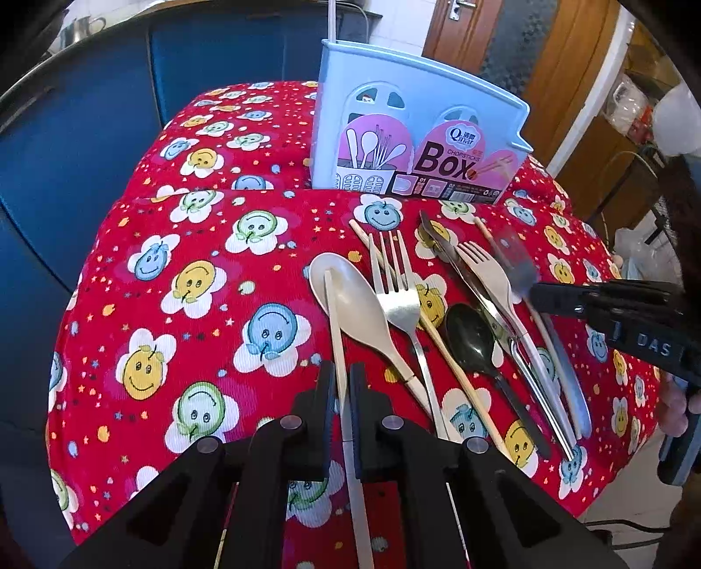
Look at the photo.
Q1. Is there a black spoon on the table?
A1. Yes, there is.

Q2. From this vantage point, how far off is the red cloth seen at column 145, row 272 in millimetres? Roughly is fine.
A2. 136 mm

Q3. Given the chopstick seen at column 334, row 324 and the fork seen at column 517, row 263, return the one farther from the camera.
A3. the fork

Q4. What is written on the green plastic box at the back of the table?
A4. The box is light blue, not green, and its label includes the word "Box".

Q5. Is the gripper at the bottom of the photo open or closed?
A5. Nearly closed, with a narrow gap

